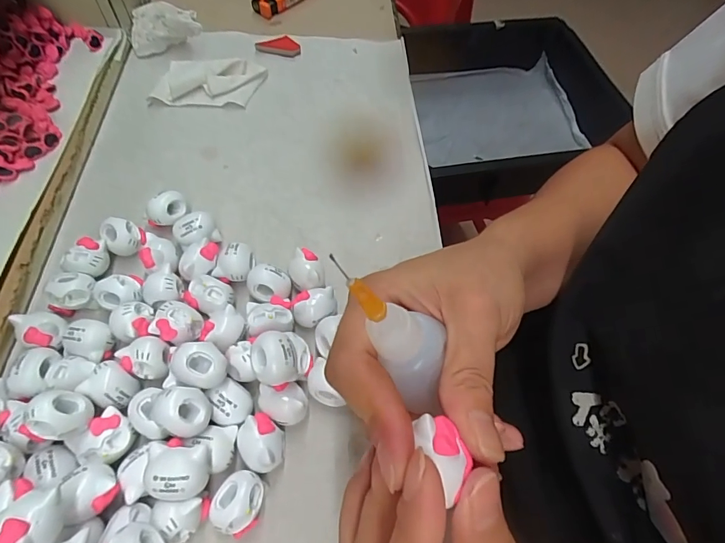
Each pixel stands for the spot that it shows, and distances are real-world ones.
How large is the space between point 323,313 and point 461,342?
10.9 centimetres

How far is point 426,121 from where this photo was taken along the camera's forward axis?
2.214 feet

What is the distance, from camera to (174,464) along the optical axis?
0.180m

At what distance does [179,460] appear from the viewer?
0.181 metres

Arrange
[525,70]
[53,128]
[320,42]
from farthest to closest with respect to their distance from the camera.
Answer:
[525,70] > [320,42] > [53,128]

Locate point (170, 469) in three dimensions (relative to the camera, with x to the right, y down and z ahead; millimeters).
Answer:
(-79, 82, 178)

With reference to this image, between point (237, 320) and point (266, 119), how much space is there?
0.177m

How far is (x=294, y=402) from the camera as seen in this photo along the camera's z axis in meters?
0.210

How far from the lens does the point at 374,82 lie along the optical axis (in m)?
0.368

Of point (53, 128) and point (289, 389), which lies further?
point (53, 128)

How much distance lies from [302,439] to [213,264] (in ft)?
0.369

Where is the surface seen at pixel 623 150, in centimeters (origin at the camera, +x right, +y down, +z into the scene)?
(19.0, -8.8, 31.4)

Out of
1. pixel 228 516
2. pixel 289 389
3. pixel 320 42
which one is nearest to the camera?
pixel 228 516

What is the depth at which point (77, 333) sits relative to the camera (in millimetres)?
221

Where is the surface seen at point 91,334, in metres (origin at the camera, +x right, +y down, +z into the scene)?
(-0.141, 0.033, 0.224)

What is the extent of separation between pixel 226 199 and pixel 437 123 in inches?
18.56

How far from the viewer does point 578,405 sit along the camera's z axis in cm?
23.4

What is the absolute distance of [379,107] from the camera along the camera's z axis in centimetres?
35.1

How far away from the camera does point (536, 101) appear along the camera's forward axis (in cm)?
72.1

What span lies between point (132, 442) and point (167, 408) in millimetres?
36

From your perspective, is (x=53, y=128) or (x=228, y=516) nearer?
(x=228, y=516)

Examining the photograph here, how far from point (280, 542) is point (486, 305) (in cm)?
14.6

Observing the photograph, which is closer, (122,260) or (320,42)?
(122,260)
